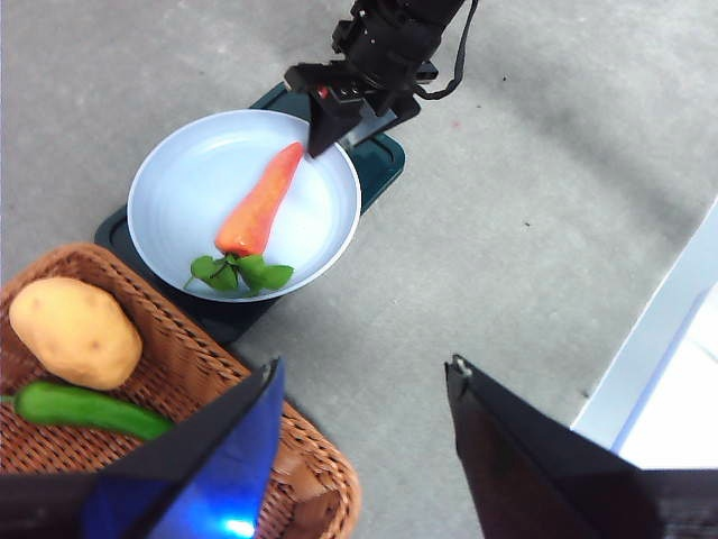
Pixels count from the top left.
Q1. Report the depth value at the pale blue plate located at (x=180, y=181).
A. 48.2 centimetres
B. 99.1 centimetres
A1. A

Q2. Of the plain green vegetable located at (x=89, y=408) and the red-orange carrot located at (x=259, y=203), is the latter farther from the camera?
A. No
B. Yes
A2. B

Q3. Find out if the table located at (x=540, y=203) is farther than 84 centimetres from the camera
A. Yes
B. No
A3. B

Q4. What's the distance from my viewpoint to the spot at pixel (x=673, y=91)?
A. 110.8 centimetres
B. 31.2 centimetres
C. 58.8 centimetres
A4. C

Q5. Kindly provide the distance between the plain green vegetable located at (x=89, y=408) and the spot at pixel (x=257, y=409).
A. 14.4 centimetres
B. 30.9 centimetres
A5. B

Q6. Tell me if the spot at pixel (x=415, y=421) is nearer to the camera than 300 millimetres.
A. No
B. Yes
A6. A

